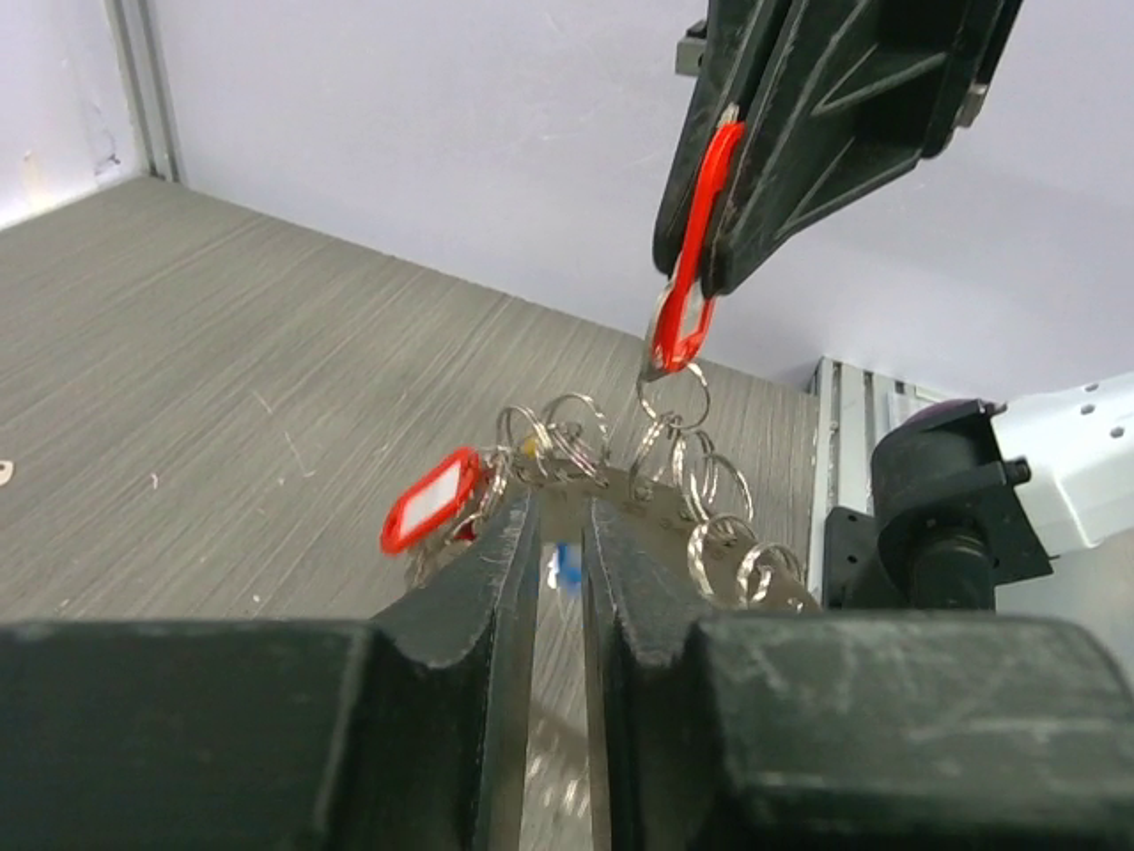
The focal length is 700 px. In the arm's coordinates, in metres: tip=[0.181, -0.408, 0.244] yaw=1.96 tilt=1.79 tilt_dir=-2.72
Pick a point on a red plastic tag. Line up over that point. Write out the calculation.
Red plastic tag: at (688, 266)
Spot straight below the gripper: below the image
Offset right in the image ≈ 0.017 m
Offset up in the image ≈ 0.012 m
Image right, in the arm's axes = (cos(yaw), sin(yaw)) = (cos(1.96), sin(1.96)) = (-0.379, 0.925)
Image up, in the arm's axes = (-sin(yaw), cos(yaw)) = (-0.925, -0.379)
Move = offset right · image right + offset up · image up = 0.017 · (-0.379, 0.925) + 0.012 · (-0.925, -0.379) = (-0.018, 0.011) m
New position = tip + move = (0.181, -0.408) + (-0.018, 0.011) = (0.163, -0.397) m
Length of the move = √((-0.018)² + 0.011²) = 0.021 m
Lined up already (within 0.02 m)? 0.021 ≥ 0.02, so no
